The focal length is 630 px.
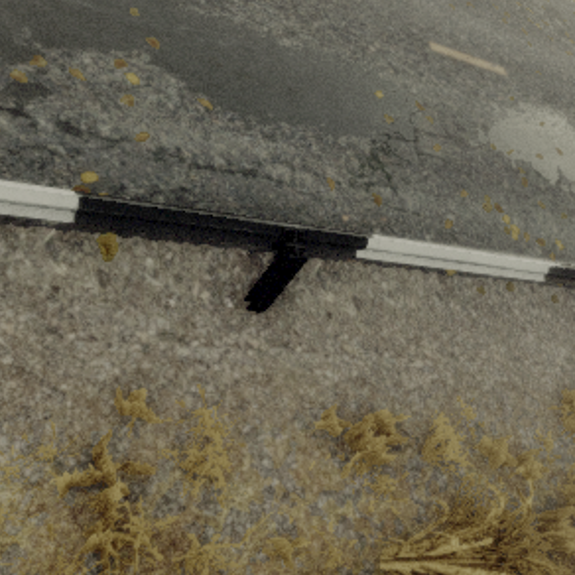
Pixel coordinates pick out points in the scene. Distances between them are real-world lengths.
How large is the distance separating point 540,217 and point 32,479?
7029 mm

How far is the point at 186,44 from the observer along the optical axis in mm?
6968

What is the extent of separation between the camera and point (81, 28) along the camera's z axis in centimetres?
641

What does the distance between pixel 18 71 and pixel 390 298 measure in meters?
4.11

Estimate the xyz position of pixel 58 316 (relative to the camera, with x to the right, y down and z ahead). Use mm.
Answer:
(-1781, 236, 5029)

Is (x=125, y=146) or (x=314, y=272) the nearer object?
(x=125, y=146)

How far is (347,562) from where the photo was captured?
4.99 metres

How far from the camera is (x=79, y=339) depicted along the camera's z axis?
16.4 feet

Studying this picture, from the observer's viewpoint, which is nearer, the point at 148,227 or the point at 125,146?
the point at 148,227

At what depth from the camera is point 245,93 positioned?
7.02m

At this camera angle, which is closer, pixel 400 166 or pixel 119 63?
pixel 119 63

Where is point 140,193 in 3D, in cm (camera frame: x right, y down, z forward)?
(-130, -82, 579)

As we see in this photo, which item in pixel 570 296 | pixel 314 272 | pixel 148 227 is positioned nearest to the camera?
pixel 148 227

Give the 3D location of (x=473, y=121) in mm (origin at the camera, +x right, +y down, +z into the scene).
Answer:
(2637, -2319, 8866)

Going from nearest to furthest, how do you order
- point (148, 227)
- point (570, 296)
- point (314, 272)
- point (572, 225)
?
point (148, 227) → point (314, 272) → point (570, 296) → point (572, 225)

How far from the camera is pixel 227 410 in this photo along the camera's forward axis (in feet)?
17.1

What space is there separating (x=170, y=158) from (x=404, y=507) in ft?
12.7

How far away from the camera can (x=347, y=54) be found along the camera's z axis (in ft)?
27.1

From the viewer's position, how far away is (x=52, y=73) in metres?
5.98

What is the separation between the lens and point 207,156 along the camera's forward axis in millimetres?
6340

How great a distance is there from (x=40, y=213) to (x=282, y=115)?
3.33m

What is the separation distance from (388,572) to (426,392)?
6.01 ft

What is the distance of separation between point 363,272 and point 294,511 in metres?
2.69
